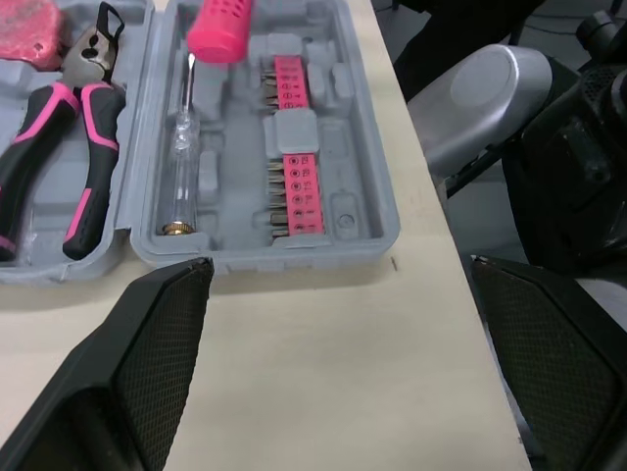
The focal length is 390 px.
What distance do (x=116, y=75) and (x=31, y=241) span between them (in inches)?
4.22

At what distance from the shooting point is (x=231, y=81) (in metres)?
0.230

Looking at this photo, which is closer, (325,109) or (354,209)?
(354,209)

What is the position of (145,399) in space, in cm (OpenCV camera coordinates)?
(-2.8, 2.7, 6.4)

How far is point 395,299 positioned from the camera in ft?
0.591

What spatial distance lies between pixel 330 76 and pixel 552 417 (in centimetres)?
21.5

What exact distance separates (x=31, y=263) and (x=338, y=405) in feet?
0.498

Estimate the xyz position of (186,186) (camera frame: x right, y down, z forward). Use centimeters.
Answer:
(-6.4, -2.4, 19.2)

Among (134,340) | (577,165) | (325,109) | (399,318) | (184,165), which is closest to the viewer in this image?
(134,340)

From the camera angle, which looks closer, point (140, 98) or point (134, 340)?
point (134, 340)

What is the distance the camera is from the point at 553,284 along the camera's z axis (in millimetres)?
72

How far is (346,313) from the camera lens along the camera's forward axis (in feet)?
0.578

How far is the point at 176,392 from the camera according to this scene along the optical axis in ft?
0.251

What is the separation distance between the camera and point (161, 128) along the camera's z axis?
0.203m

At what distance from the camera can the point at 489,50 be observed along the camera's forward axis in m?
0.342

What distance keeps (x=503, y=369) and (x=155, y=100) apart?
209 mm

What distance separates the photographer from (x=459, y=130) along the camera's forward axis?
14.44 inches
